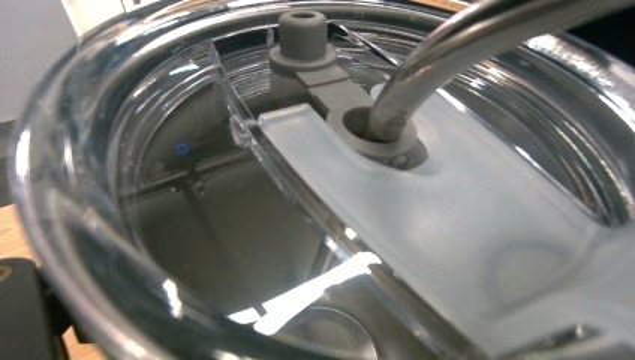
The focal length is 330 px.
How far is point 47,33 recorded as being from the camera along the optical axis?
50.19 inches

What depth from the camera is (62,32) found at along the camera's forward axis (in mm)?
1303

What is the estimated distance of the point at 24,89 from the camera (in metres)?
1.326

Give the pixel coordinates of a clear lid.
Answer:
(450,248)

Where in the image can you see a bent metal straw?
[450,51]
